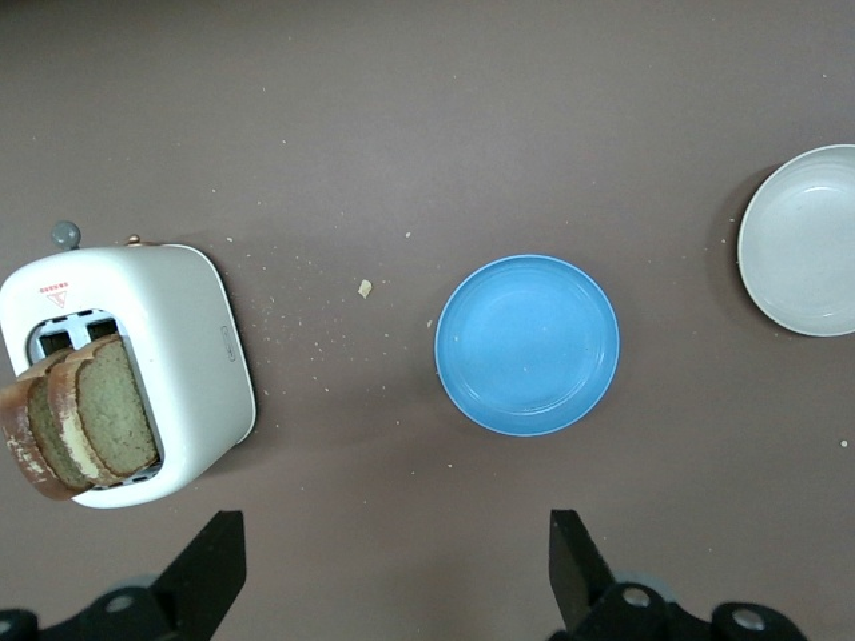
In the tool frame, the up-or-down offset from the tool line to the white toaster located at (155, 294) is 6 centimeters up.
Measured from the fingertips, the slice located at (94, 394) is 33 centimeters away.
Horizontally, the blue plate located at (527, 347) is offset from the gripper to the right.
